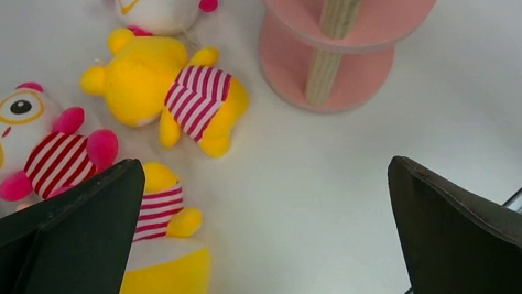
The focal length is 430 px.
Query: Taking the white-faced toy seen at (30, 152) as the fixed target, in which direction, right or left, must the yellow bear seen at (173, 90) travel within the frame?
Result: left
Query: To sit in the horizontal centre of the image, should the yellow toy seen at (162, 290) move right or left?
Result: right
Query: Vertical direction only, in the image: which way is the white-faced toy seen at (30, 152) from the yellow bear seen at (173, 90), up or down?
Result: down
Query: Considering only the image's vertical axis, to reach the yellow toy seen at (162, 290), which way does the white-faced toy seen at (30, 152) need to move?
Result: down
